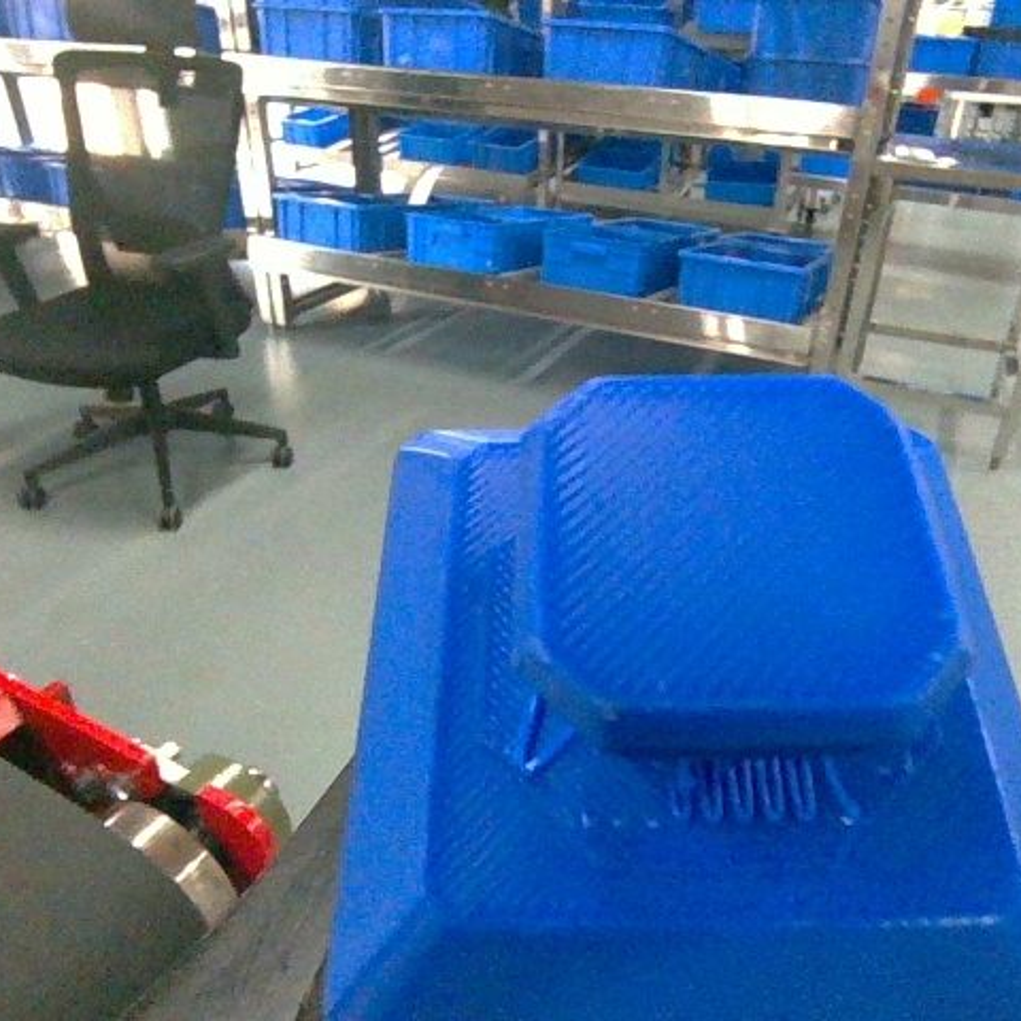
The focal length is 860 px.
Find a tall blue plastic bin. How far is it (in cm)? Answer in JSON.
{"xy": [696, 764], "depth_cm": 6.1}
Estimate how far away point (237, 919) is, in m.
0.075
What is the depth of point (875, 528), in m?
0.065
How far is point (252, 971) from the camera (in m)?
0.068
